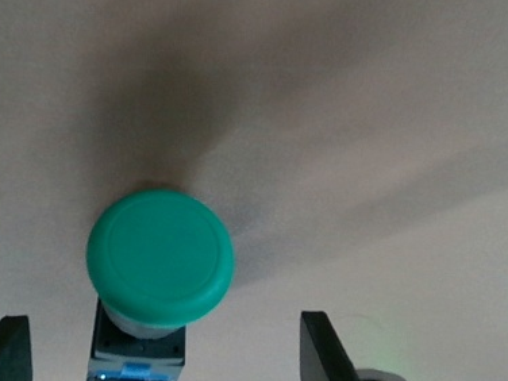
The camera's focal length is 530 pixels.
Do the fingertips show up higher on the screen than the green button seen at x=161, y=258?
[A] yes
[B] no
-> B
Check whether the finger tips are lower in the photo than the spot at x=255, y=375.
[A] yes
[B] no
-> B
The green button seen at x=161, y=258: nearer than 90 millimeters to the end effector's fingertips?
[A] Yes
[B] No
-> A
